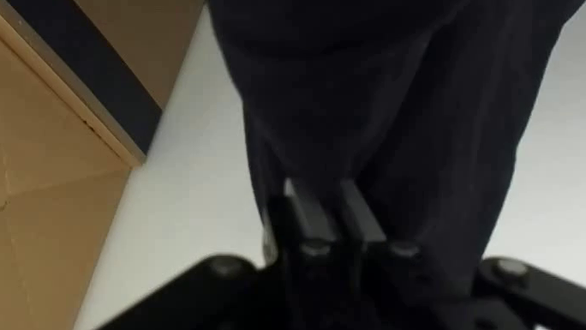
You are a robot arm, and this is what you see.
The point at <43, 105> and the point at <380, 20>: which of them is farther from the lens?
the point at <43, 105>

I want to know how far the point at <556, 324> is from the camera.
~4.7 inches

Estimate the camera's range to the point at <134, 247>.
~55.4 inches

